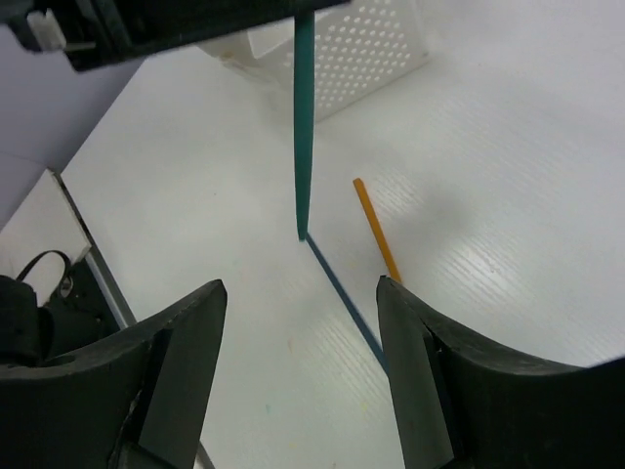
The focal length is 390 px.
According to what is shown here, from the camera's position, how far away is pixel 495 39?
307 millimetres

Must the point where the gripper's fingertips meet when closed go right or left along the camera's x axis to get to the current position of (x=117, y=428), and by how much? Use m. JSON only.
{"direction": "left", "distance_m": 0.030}

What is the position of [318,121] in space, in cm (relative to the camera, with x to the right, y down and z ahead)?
(0.4, -10.9, 36.5)

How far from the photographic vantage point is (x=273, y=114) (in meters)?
0.392

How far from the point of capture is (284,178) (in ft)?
1.204

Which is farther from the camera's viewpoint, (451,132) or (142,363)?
(451,132)

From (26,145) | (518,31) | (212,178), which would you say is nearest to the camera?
(518,31)

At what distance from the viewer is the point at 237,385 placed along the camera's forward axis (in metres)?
0.339

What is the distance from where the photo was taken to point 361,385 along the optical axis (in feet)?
0.957

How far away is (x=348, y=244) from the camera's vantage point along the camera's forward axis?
32.3 centimetres

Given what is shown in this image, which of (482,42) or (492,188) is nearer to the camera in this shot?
(492,188)

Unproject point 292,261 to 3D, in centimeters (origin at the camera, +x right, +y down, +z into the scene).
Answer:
(-1.9, 2.1, 34.4)

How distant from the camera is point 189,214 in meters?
0.413

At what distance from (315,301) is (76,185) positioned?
40.3 centimetres

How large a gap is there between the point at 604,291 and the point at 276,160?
0.280 metres

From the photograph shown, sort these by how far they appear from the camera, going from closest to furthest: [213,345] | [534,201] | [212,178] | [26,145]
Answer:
[213,345], [534,201], [212,178], [26,145]

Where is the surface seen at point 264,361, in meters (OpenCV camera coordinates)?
(-0.043, 0.107, 0.334)

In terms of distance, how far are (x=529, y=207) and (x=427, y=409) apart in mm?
230

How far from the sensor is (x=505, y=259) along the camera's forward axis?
0.876 feet

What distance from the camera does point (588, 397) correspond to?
0.129 feet

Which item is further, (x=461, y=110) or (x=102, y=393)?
(x=461, y=110)

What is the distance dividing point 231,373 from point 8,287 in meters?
0.212

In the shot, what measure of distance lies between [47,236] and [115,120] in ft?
0.603

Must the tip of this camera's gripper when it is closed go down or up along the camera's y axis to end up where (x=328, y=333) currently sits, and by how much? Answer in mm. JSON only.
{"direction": "down", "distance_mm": 59}

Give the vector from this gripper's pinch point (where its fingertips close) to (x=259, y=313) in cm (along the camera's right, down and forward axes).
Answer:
(-4.4, 4.9, 19.7)

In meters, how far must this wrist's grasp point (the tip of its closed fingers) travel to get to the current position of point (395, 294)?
0.042

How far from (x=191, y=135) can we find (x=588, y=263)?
39.6 centimetres
